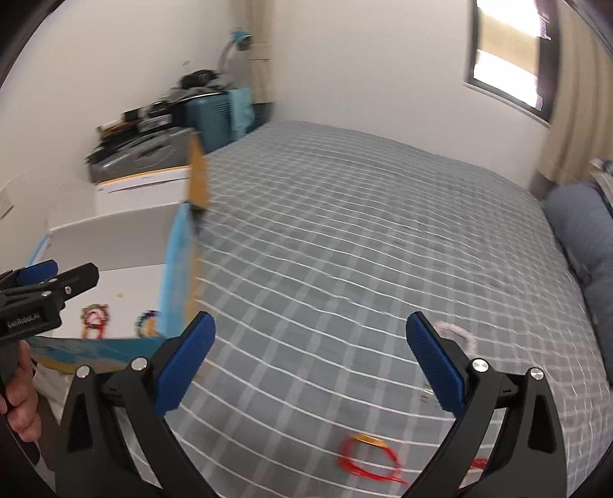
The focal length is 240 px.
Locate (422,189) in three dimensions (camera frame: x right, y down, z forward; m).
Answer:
(0.378, -0.211, 0.743)

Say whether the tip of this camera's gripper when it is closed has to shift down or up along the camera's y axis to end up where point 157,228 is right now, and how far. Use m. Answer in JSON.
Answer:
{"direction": "up", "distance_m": 0.072}

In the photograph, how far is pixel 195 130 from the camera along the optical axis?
817 millimetres

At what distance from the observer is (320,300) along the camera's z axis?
35.5 centimetres

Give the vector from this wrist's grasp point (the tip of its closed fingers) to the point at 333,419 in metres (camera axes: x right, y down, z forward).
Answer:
(0.021, 0.158, 0.090)

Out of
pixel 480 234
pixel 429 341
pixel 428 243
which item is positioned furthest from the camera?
pixel 480 234

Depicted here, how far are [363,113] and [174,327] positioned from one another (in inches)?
45.40

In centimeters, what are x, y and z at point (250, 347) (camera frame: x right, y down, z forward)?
(-8.4, 12.8, 28.2)

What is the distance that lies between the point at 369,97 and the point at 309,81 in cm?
32.1

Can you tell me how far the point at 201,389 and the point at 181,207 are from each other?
259mm

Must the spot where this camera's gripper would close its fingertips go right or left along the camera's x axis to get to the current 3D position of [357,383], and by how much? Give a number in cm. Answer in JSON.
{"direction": "right", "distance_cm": 5.2}

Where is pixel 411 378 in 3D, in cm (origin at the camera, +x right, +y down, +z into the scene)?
(12.7, 16.8, 25.6)

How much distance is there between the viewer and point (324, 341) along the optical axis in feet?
0.98

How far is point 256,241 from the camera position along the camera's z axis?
1.508 ft

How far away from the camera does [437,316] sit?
1.129 feet

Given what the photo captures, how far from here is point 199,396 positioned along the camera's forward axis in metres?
0.22

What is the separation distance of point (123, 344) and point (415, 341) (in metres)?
0.24

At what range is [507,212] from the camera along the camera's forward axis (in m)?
0.69

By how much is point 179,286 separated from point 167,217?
0.14 m

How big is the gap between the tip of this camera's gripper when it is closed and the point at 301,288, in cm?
24.5

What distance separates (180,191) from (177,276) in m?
0.36

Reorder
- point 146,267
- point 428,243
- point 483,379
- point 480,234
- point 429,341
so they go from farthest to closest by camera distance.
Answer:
point 480,234
point 428,243
point 146,267
point 429,341
point 483,379

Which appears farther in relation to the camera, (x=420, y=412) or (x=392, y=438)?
(x=420, y=412)

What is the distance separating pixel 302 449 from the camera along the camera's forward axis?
188 mm

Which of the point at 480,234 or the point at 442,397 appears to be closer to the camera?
the point at 442,397

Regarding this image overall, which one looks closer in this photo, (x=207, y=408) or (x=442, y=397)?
(x=442, y=397)

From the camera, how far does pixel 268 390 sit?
0.786 ft
